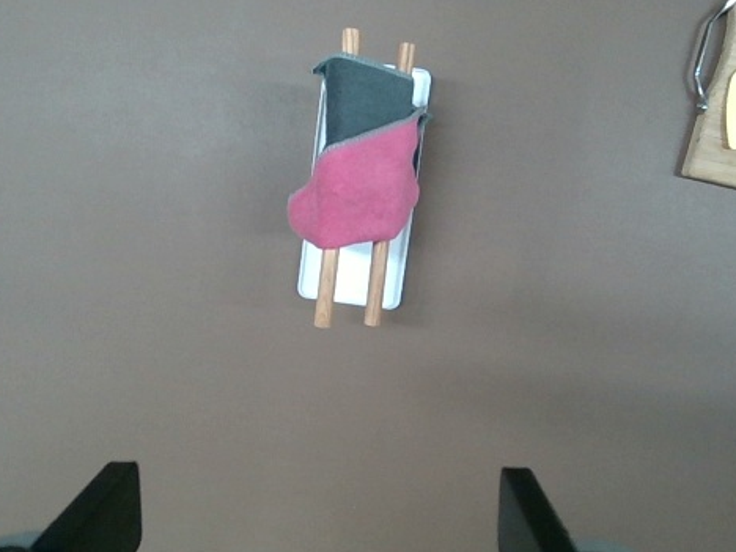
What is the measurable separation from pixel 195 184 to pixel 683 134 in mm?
492

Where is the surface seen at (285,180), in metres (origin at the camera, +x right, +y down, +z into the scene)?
(-0.084, -0.098, 0.621)

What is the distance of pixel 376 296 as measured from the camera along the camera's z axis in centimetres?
54.2

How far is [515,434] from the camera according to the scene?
2.120 feet

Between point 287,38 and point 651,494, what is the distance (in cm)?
60.7

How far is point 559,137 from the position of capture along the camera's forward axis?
606 millimetres

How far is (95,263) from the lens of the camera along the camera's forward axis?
0.637 meters

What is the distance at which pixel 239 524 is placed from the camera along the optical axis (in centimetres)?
67.0

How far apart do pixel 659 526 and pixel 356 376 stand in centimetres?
36.3

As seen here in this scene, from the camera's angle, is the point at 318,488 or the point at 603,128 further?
the point at 318,488

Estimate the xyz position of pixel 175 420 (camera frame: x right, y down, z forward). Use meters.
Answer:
(-0.208, 0.156, 0.657)

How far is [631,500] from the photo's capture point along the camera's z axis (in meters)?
0.651

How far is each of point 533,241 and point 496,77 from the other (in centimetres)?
16.7

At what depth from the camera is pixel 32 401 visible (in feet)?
2.162

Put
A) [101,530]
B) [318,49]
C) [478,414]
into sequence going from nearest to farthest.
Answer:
[101,530], [318,49], [478,414]

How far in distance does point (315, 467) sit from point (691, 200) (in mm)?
476

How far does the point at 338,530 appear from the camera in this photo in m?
0.667

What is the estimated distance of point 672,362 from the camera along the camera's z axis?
63.1 centimetres

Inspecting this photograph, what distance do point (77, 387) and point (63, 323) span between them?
72 mm

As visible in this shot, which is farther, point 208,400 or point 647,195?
point 208,400

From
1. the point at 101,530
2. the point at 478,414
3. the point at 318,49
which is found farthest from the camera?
the point at 478,414

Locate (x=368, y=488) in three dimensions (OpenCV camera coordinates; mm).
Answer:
(1, 229, 659)

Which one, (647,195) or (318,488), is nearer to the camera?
(647,195)
